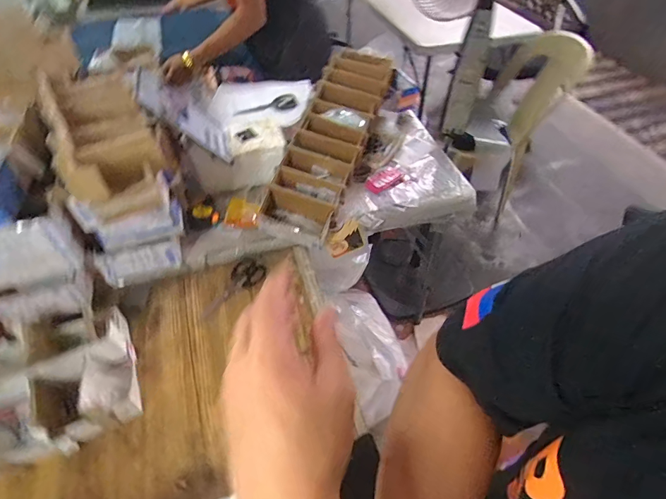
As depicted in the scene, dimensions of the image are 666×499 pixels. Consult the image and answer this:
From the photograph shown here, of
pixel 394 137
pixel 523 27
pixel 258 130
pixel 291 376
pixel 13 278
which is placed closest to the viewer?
pixel 291 376

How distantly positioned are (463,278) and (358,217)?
1.012 m

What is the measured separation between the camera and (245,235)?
95.7 centimetres

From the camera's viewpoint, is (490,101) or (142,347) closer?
(142,347)

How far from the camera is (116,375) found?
71.2 centimetres

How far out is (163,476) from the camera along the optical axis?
2.098ft

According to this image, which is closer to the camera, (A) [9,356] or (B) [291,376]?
(B) [291,376]

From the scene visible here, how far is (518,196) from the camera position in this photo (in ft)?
7.279

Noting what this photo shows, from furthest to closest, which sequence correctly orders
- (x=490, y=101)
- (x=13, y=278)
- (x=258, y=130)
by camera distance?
(x=490, y=101), (x=258, y=130), (x=13, y=278)

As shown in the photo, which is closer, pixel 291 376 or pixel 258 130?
pixel 291 376

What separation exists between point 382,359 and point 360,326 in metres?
0.112

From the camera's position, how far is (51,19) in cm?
171.5

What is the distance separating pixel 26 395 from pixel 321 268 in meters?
0.946

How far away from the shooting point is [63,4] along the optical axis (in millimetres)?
1671

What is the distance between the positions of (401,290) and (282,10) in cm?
121.8

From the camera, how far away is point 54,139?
25.64 inches

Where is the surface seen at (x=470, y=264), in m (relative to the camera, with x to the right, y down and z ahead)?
(0.659, 0.072, 1.885)

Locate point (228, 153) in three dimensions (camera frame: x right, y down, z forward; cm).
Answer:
(-26.6, -24.4, 100.8)

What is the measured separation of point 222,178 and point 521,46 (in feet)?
5.251

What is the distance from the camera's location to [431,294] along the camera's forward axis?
1.802 m

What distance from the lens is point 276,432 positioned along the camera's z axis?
0.208 metres

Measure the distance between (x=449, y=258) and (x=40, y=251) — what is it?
5.159ft

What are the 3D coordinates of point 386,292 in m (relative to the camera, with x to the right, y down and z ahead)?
(0.249, 0.196, 1.815)
